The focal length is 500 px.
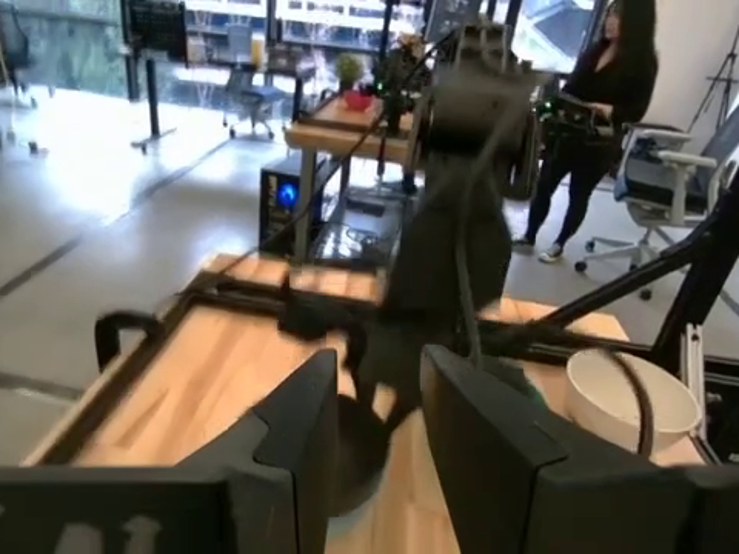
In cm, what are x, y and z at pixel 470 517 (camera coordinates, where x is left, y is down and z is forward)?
(-1.6, 3.8, 7.9)

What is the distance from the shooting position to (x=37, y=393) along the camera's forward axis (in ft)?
5.538

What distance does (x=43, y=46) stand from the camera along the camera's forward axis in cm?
463.6

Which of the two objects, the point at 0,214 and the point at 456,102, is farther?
the point at 0,214

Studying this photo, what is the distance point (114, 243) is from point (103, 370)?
2.370 meters

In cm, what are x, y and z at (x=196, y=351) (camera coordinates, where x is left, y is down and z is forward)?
(25.0, 10.7, 69.8)

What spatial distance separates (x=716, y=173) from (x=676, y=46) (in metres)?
2.748

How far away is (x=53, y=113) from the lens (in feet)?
15.699

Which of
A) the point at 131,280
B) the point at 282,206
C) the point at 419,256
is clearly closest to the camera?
the point at 419,256

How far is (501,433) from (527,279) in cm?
313.3

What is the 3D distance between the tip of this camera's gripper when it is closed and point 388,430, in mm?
308

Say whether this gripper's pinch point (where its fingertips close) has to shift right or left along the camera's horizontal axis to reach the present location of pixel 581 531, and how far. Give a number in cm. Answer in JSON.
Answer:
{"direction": "right", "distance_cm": 1.9}

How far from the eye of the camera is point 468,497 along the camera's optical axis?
0.261 feet

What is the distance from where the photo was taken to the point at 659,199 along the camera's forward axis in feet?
9.237

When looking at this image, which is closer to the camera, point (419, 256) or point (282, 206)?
point (419, 256)

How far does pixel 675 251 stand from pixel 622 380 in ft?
0.607

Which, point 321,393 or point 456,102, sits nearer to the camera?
point 321,393

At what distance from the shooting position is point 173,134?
15.886ft

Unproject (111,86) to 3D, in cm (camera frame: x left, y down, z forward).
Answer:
(255.8, -188.5, 474.1)

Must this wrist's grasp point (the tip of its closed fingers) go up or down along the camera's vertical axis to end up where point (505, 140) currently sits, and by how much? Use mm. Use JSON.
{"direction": "up", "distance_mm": 106}

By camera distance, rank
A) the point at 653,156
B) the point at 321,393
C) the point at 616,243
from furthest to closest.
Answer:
the point at 616,243
the point at 653,156
the point at 321,393

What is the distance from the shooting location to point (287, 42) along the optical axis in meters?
4.144

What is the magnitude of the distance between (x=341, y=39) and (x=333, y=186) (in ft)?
5.467

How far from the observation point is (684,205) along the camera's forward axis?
2715mm

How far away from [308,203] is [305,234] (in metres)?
0.144

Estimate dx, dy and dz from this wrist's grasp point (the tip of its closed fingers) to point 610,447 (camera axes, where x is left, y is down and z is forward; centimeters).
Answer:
(-2.9, 0.1, -4.5)

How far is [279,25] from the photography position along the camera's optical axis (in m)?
4.125
